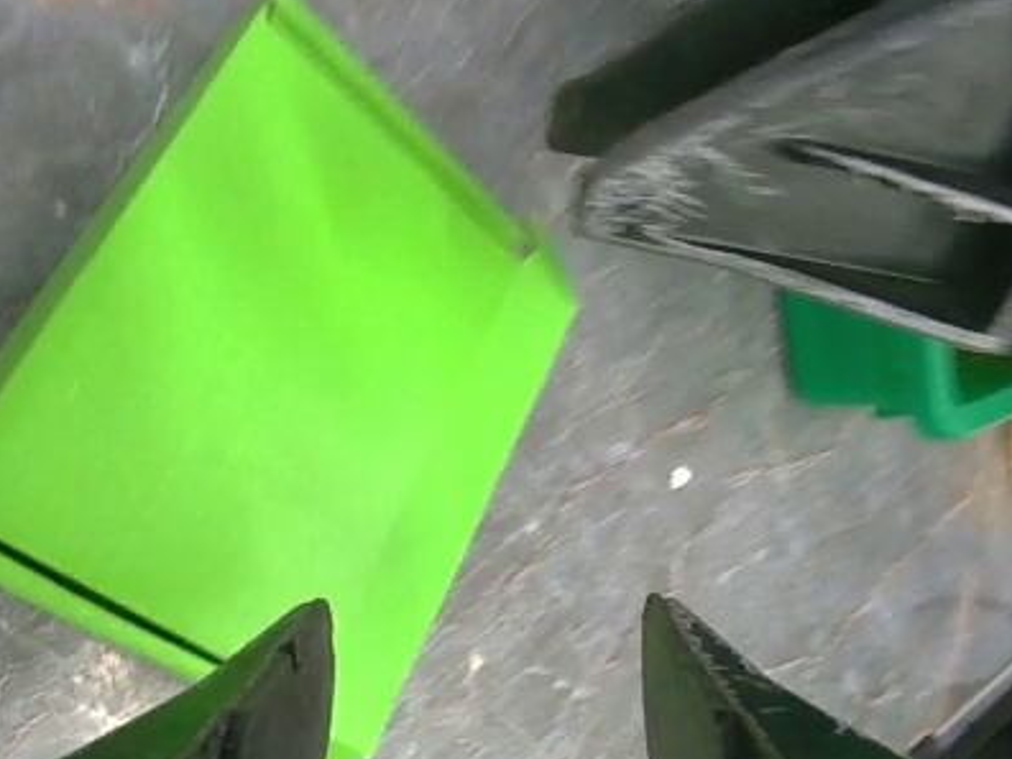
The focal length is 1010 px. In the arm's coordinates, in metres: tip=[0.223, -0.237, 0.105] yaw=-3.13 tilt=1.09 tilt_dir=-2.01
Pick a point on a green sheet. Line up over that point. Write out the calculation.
Green sheet: at (259, 402)
Going straight down, the gripper lands at: (212, 601)
Error right in the picture ~ -0.004 m
Error up in the picture ~ 0.041 m
Picture right, in the arm's axes = (cos(yaw), sin(yaw)) = (cos(-3.13), sin(-3.13)) = (-1.000, -0.012)
Picture up, in the arm's axes = (-sin(yaw), cos(yaw)) = (0.012, -1.000)
Move = error right * picture right + error up * picture up = -0.004 * (-1.000, -0.012) + 0.041 * (0.012, -1.000) = (0.004, -0.041) m
Target = tip + move = (0.223, -0.237) + (0.004, -0.041) = (0.227, -0.278) m
Length of the move = sqrt(0.004**2 + (-0.041)**2) = 0.041 m
Lined up already (within 0.02 m)? 0.041 >= 0.02, so no
